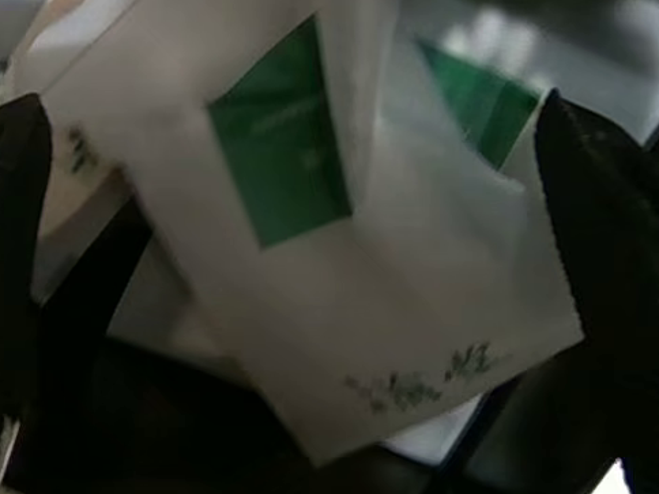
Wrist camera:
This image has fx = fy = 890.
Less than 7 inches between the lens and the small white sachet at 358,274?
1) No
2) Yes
2
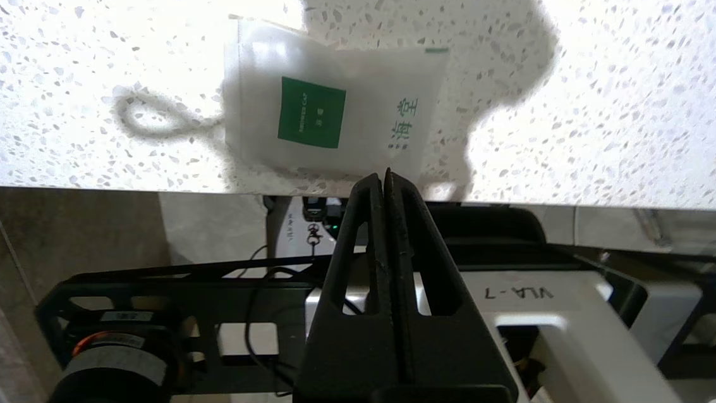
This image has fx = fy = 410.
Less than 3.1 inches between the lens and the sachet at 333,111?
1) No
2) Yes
1
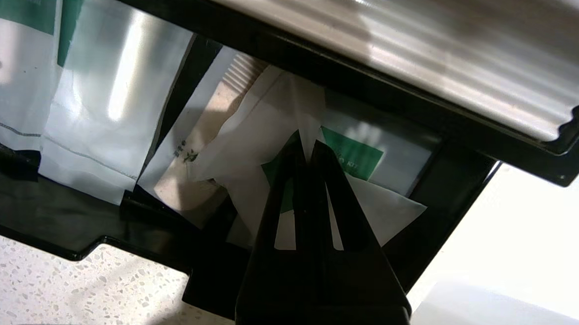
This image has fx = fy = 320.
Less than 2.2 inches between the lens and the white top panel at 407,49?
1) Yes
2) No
2
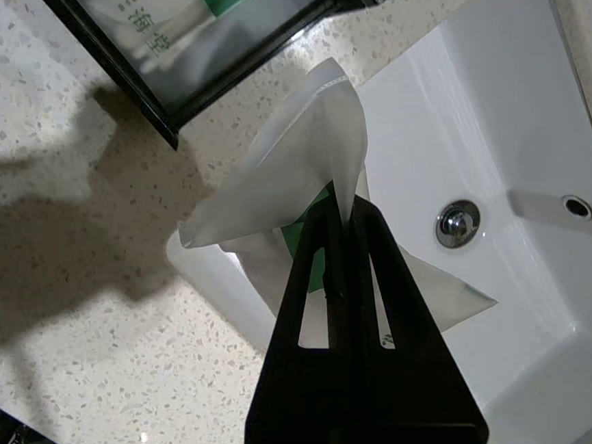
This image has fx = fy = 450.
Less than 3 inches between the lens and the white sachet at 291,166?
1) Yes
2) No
2
